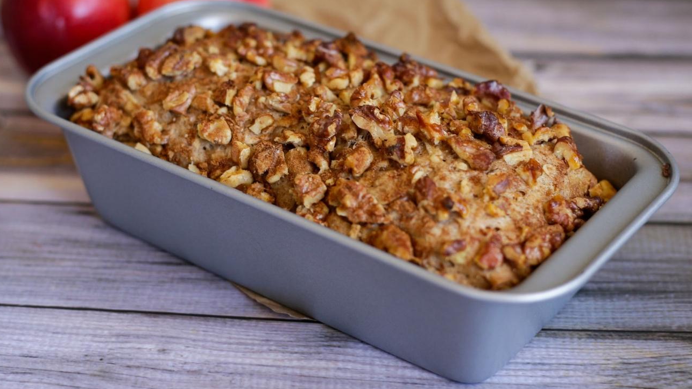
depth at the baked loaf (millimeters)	470
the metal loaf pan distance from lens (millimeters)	440
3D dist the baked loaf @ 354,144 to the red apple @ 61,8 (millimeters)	197
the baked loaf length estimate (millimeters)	202
